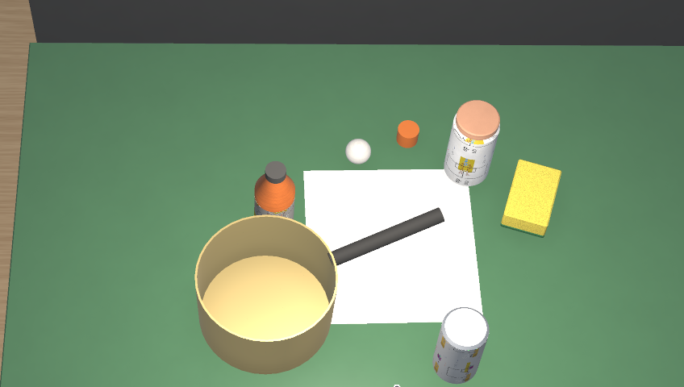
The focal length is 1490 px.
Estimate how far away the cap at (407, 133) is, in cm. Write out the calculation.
Physical span ≈ 4.2 cm
Opposite edges: (405, 146), (410, 120)
Apparent span = √((410 − 405)² + (146 − 120)²) = 26 px
Distance = focal length × physical span ÷ apparent span = 1490 × 4.2 ÷ 26 = 240.7 cm
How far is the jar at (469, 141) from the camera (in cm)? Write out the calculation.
Physical span ≈ 6.7 cm
Opposite edges: (450, 137), (494, 148)
Apparent span = √((494 − 450)² + (148 − 137)²) = 45 px
Distance = focal length × physical span ÷ apparent span = 1490 × 6.7 ÷ 45 = 221.8 cm
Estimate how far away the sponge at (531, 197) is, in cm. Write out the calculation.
Physical span ≈ 11.1 cm
Opposite edges: (522, 231), (540, 164)
Apparent span = √((540 − 522)² + (231 − 164)²) = 69 px
Distance = focal length × physical span ÷ apparent span = 1490 × 11.1 ÷ 69 = 239.7 cm
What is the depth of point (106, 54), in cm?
240.4
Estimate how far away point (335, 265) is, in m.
2.10
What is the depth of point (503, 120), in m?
2.38
